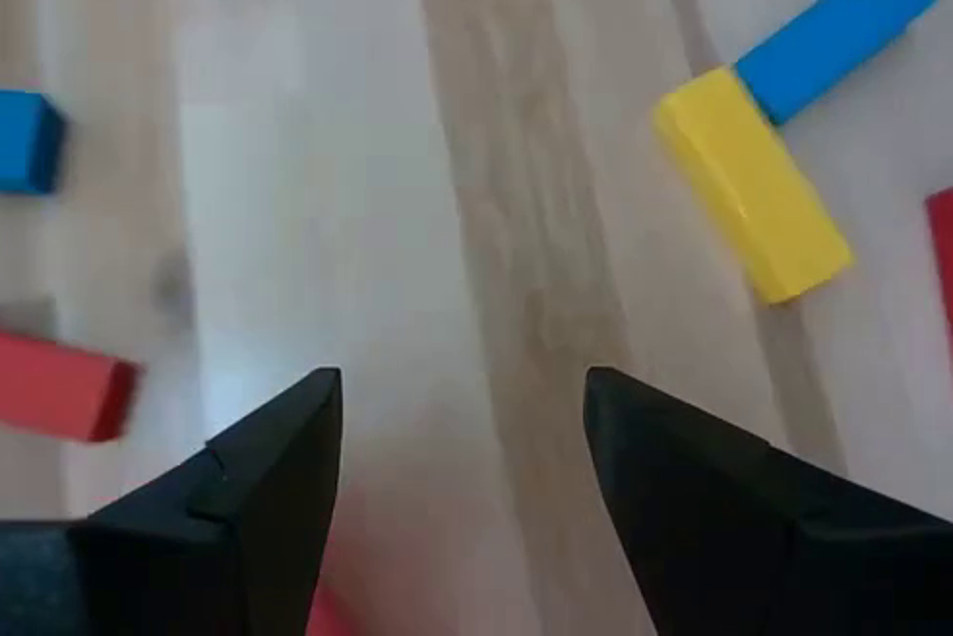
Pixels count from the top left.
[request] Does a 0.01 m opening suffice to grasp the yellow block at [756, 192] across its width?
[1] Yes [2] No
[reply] [2] No
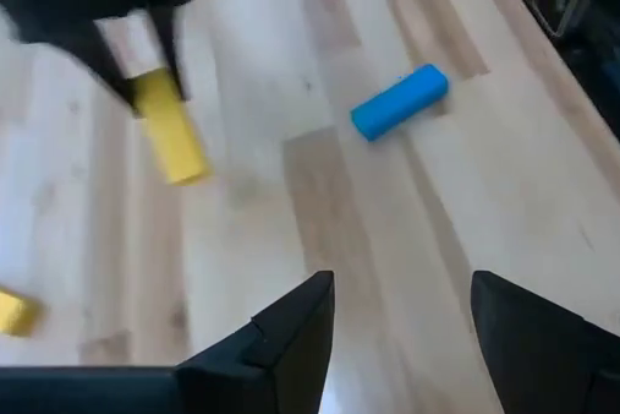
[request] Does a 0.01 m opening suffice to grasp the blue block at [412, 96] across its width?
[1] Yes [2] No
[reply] [2] No
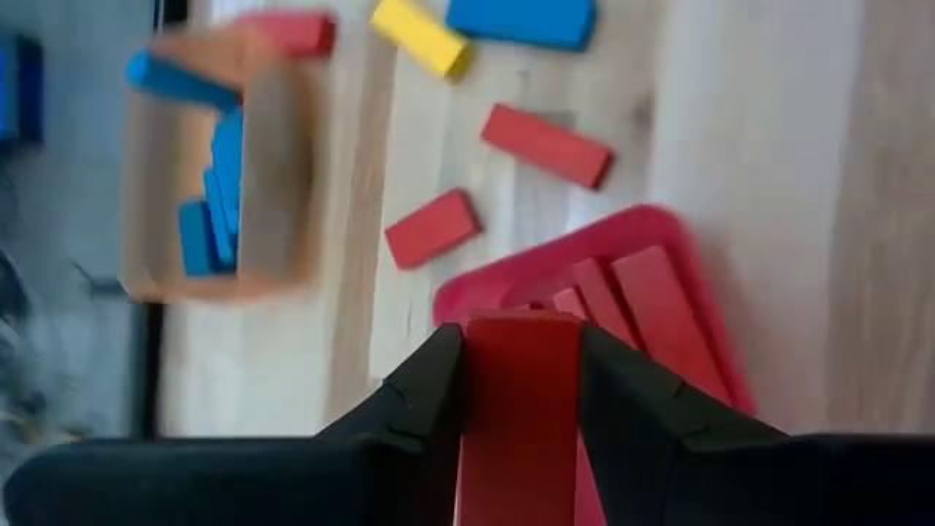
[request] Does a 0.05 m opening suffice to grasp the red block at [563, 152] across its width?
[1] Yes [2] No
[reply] [1] Yes
